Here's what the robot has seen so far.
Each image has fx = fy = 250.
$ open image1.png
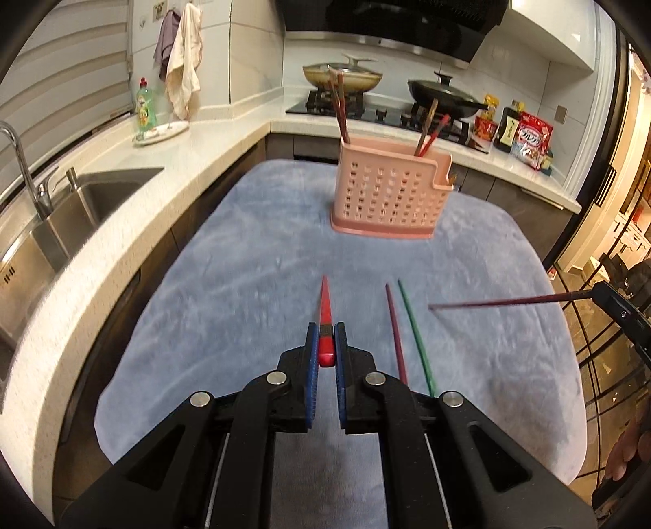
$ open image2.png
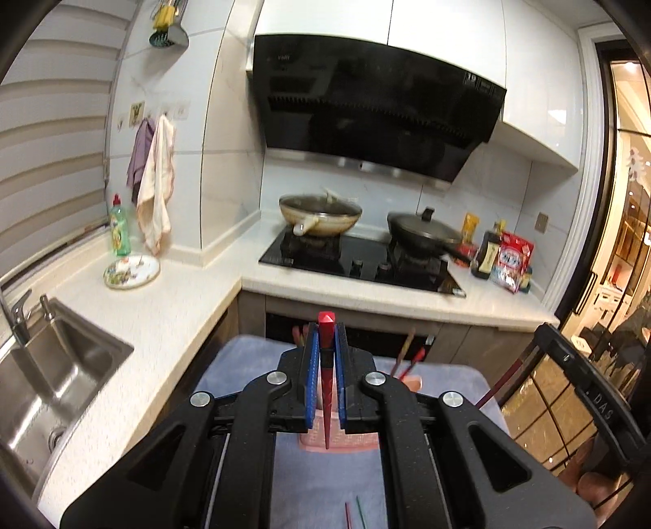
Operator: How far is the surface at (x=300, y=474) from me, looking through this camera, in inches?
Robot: 12.0
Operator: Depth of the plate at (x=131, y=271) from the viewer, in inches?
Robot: 24.2
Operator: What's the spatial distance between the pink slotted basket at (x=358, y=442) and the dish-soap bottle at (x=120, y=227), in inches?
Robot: 37.2
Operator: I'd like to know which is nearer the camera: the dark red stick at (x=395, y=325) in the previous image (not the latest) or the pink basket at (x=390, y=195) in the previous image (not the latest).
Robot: dark red stick
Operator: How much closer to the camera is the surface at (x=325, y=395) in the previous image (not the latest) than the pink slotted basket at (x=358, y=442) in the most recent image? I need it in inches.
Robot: 4.6
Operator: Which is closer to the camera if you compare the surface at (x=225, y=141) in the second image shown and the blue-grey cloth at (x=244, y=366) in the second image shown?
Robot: blue-grey cloth at (x=244, y=366) in the second image shown
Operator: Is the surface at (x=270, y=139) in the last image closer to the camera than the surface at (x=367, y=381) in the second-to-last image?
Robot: nope
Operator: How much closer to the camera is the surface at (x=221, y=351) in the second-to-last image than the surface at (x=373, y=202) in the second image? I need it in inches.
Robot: 37.6
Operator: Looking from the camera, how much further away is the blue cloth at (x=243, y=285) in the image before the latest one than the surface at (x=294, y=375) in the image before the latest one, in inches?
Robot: 9.0
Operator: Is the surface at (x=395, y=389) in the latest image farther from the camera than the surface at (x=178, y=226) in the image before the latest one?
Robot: nope
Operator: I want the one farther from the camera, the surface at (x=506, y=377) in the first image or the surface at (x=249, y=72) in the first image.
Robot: surface at (x=249, y=72) in the first image
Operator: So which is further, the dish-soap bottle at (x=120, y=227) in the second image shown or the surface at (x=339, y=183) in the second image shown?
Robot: surface at (x=339, y=183) in the second image shown
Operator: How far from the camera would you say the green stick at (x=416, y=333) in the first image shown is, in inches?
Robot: 11.3
